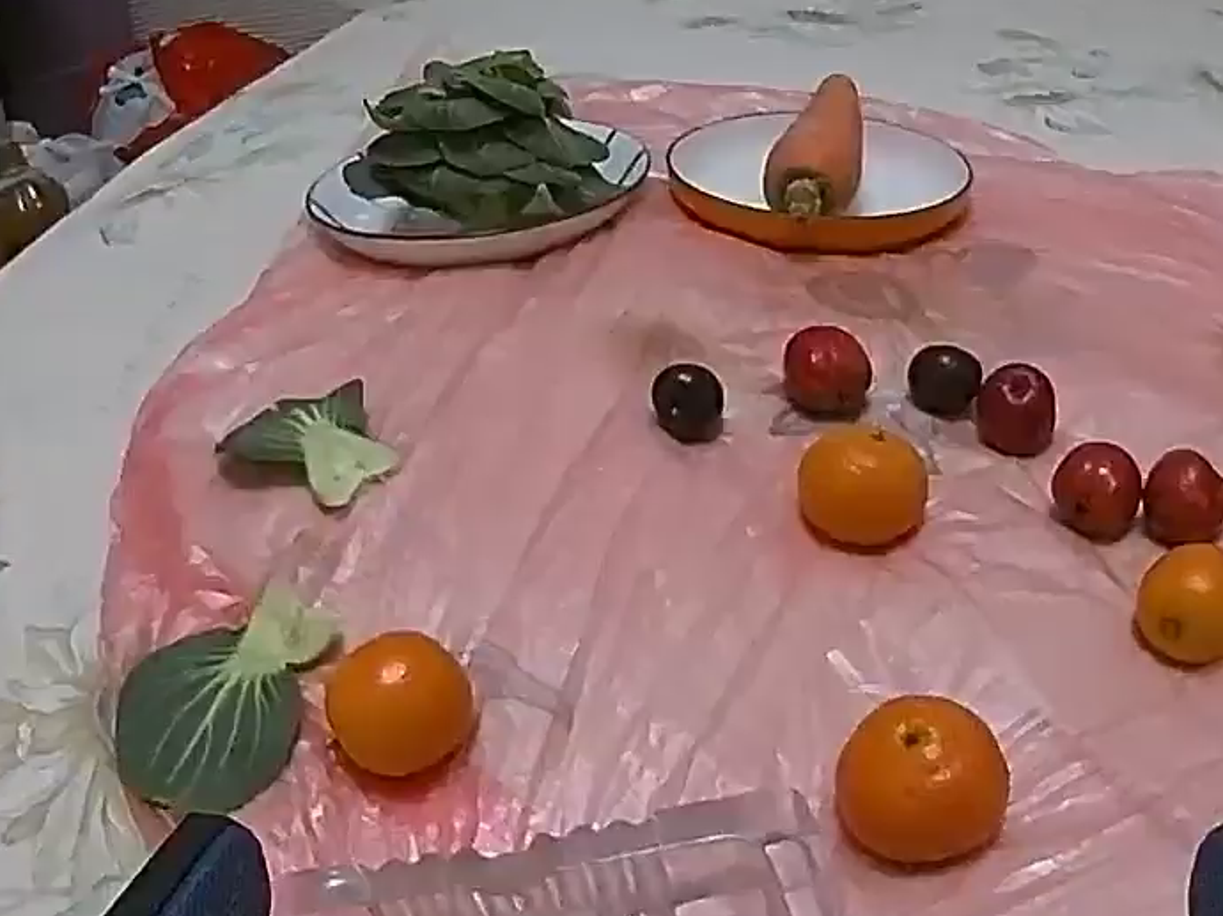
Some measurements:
The real-world width of the orange at x=917, y=780 is close to 1.7 in.
The carrot sits 20.9 in from the camera.
The distance from the camera to the red apple at x=1193, y=500 is 13.9 in.
